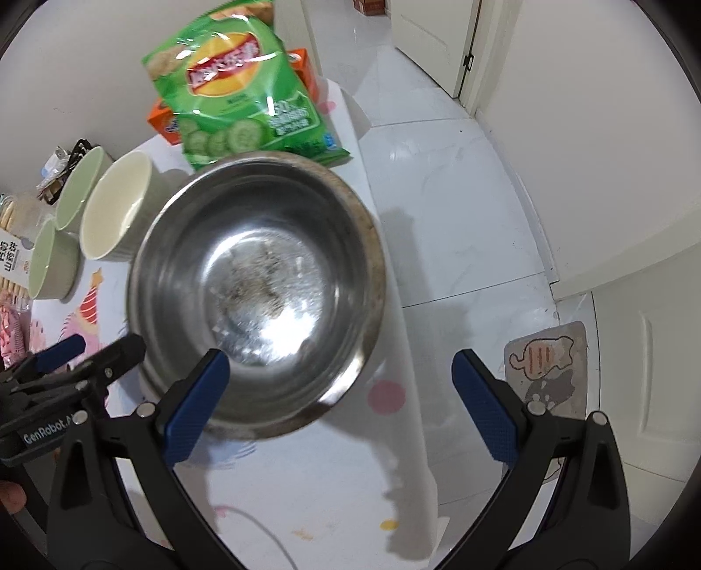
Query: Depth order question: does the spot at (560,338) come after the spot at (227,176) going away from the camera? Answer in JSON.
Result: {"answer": true}
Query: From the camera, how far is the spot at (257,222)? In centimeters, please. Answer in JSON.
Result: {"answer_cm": 20.4}
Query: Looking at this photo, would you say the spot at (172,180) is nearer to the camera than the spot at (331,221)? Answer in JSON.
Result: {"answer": false}
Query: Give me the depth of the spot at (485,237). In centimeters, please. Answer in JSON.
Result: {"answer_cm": 89.9}
